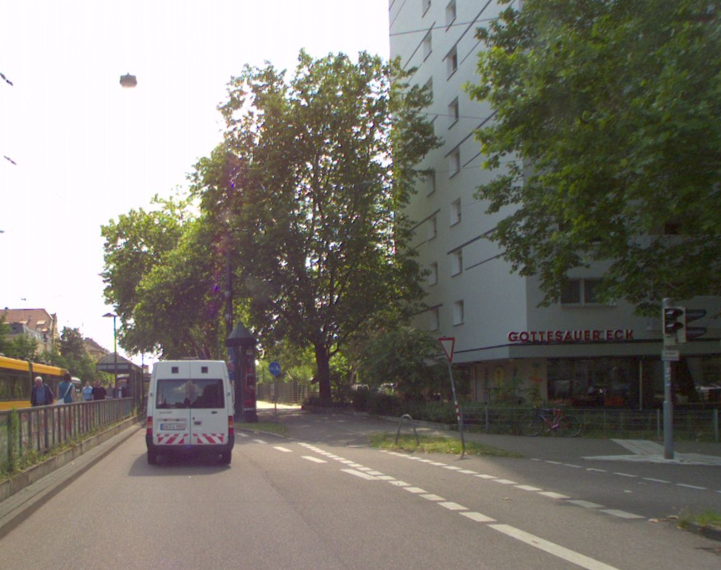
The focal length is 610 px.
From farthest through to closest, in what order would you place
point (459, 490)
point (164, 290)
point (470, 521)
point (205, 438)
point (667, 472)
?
point (164, 290) → point (667, 472) → point (205, 438) → point (459, 490) → point (470, 521)

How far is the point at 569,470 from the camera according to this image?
1283cm

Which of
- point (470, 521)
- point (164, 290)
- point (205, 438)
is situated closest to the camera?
point (470, 521)

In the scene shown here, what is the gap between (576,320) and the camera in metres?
30.5

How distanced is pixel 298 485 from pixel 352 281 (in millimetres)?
25987

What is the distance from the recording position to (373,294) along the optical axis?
37125 mm

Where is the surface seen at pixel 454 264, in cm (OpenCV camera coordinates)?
(479, -99, 3746)

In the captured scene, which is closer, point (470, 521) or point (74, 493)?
point (470, 521)

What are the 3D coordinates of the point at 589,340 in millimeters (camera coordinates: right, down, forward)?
(8924, 2446, 28408)

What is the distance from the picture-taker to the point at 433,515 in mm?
7792

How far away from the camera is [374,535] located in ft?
21.7

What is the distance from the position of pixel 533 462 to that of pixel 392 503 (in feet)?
21.4

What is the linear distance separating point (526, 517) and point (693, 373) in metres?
30.9

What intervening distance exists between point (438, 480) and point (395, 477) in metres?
0.75

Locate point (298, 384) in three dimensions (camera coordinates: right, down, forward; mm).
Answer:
(-6075, 9278, 58608)

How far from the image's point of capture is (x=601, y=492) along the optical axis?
395 inches

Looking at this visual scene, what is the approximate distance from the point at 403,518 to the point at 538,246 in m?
20.2

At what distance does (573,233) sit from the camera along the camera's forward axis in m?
17.5

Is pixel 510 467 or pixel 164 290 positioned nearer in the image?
pixel 510 467

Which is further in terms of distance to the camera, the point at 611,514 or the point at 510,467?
the point at 510,467

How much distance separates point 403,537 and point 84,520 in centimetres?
383

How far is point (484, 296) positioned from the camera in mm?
33893

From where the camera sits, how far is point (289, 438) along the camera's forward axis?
2086 cm
